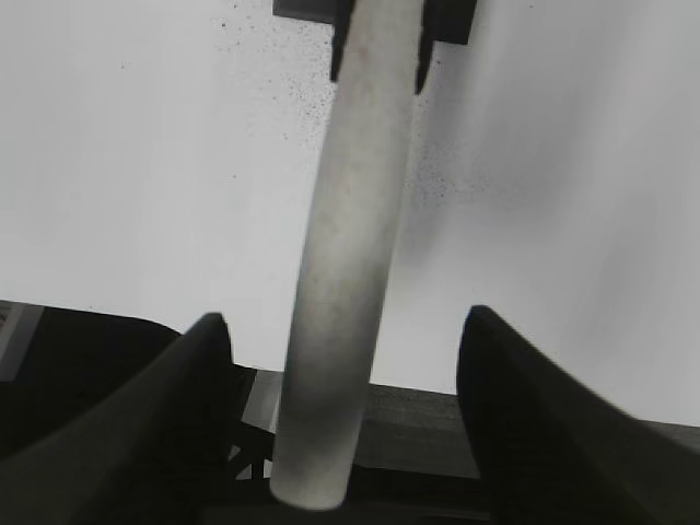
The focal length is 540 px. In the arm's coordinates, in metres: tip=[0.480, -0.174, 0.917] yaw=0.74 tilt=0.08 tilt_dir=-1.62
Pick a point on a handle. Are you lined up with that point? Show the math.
Handle: pixel (343, 218)
Where the gripper would land: (346, 354)
Error right in the image ≈ 0.000 m
Error up in the image ≈ 0.038 m
Image right, in the arm's axes = (cos(yaw), sin(yaw)) = (cos(0.74), sin(0.74)) = (0.738, 0.674)
Image up, in the arm's axes = (-sin(yaw), cos(yaw)) = (-0.674, 0.738)
Move = error right * image right + error up * image up = 0.000 * (0.738, 0.674) + 0.038 * (-0.674, 0.738) = (-0.026, 0.028) m
Target = tip + move = (0.480, -0.174) + (-0.026, 0.028) = (0.454, -0.146) m
Distance to move = sqrt((-0.026)^2 + 0.028^2) = 0.038 m
Lined up (within 0.02 m)? 0.038 >= 0.02, so no
